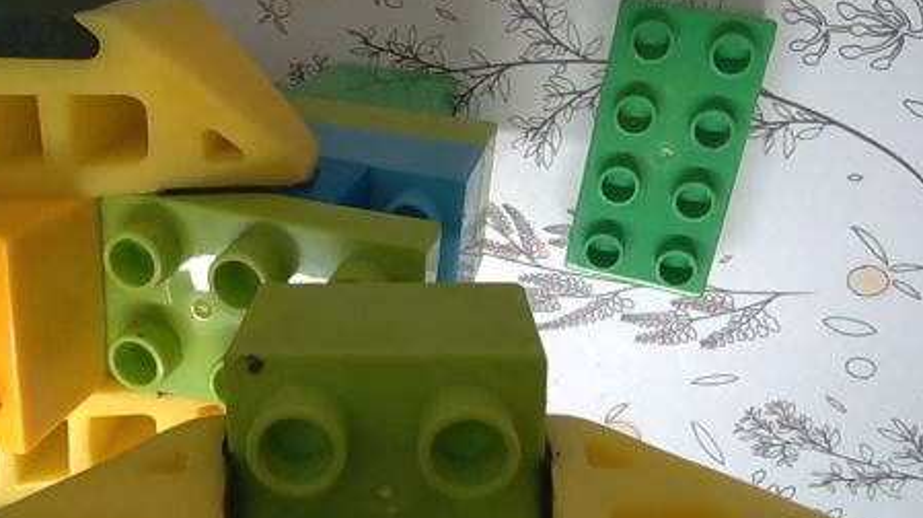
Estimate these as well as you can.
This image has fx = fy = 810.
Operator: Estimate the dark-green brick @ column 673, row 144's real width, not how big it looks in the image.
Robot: 3.1 cm.
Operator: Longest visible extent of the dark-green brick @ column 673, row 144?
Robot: 6.2 cm.
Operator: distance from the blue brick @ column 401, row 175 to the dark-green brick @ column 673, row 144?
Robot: 7.4 cm.
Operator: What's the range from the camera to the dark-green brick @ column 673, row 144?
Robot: 17.3 cm.
